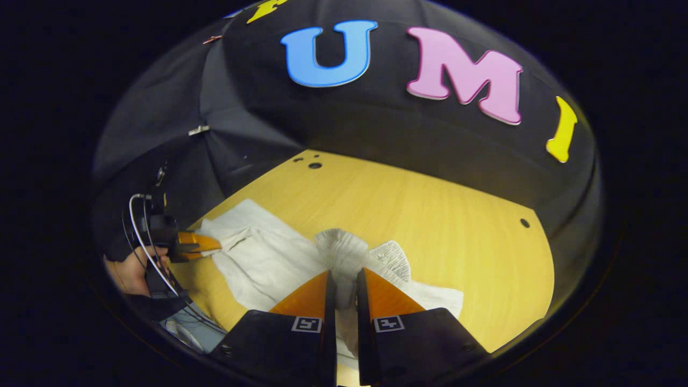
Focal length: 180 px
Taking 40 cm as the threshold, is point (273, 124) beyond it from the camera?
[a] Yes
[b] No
[a] Yes
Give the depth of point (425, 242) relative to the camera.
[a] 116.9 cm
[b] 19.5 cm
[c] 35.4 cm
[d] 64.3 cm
[c] 35.4 cm
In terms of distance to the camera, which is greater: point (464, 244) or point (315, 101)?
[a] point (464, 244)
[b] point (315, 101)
[b] point (315, 101)
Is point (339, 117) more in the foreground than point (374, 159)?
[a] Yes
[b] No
[a] Yes
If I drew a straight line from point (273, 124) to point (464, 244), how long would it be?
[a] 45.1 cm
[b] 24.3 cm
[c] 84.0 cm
[c] 84.0 cm
